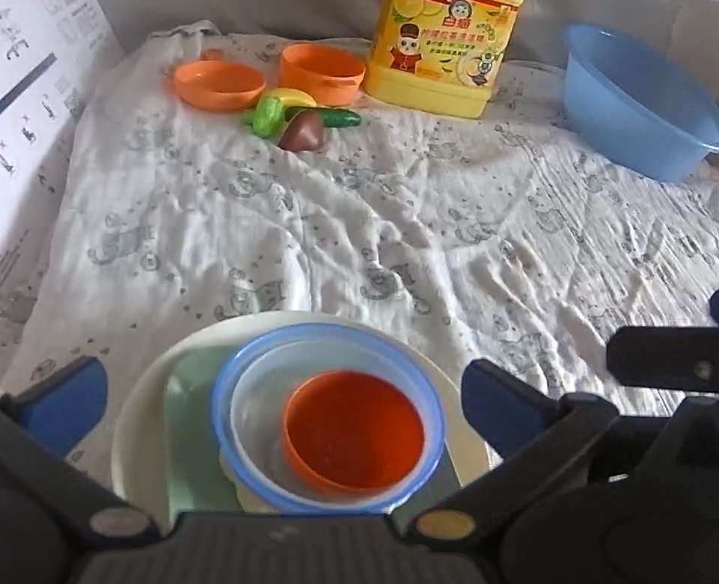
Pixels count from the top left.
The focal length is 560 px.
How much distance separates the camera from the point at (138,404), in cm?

26.0 cm

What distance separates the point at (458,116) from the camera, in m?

0.616 m

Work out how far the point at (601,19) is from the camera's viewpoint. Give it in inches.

27.5 in

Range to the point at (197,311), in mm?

335 mm

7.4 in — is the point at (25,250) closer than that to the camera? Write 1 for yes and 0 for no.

0

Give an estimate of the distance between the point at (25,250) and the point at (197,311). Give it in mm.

159 mm

